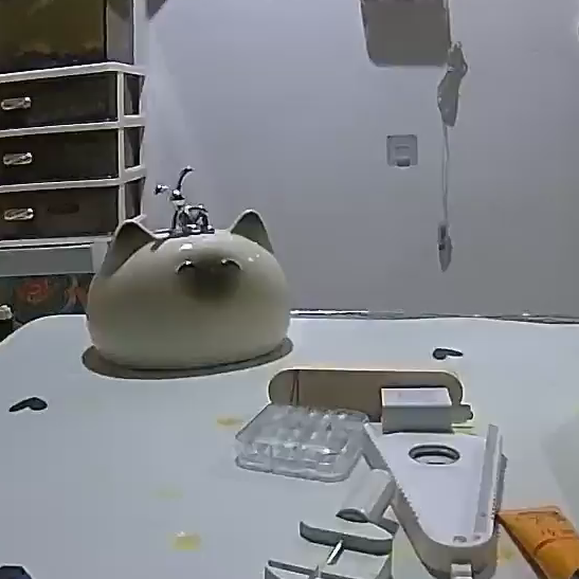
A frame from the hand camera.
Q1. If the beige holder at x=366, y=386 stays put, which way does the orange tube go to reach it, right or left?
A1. Left.

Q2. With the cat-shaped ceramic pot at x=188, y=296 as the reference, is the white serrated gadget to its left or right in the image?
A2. Right.

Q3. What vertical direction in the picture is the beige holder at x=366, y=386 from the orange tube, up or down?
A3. Up.

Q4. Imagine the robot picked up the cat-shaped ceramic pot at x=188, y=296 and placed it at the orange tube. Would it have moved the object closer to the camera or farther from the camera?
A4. Closer.

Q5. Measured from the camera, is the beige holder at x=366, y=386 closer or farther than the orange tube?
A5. Farther.

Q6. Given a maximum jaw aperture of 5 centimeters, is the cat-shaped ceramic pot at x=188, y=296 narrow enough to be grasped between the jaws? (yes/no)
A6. No.

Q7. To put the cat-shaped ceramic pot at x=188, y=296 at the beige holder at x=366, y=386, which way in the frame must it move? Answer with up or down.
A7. Down.

